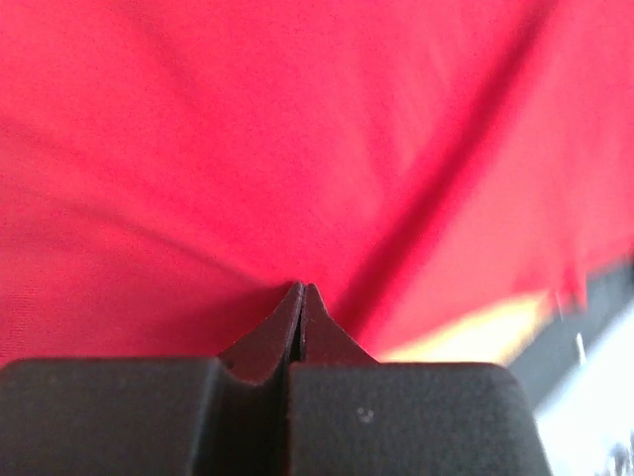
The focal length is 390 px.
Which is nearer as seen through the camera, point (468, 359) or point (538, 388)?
point (468, 359)

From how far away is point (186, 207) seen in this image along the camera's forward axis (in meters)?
0.117

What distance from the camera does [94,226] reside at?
10.6 cm

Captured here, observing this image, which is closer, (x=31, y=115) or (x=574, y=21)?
(x=31, y=115)

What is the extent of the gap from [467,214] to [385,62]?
3.32 inches

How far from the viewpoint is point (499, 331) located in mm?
257

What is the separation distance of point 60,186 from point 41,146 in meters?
0.011

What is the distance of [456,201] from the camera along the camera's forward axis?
0.173 m

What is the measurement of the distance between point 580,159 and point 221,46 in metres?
0.207

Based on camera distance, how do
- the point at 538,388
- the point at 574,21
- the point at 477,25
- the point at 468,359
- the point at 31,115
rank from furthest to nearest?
the point at 538,388, the point at 468,359, the point at 574,21, the point at 477,25, the point at 31,115

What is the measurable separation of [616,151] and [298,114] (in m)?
0.218

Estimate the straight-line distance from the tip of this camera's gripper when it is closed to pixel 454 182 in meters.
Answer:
0.082

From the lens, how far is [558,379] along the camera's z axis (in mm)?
358

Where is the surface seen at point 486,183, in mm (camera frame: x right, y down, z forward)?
(78, -28, 181)

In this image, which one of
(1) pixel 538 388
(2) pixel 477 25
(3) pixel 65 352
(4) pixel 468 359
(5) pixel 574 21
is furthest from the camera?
(1) pixel 538 388

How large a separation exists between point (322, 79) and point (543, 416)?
1.312ft

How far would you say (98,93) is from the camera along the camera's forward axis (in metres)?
0.095

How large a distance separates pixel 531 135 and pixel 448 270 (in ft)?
0.249

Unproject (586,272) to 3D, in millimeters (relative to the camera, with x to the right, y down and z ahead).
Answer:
(202, 22, 290)

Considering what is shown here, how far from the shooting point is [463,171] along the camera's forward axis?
0.556 ft

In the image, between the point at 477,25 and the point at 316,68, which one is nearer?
the point at 316,68

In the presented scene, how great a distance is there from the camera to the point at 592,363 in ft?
1.295

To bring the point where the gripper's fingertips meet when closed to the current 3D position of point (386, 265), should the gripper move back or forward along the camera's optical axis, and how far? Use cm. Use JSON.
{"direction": "forward", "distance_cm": 2.0}

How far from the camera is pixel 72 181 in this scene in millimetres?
100

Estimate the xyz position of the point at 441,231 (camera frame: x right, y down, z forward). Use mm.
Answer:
(55, -5, 175)

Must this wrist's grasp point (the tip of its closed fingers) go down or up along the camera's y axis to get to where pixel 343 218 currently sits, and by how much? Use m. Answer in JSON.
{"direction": "up", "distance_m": 0.028}

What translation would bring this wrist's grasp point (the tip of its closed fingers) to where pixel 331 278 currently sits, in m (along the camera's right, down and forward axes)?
(0.011, -0.004, 0.009)
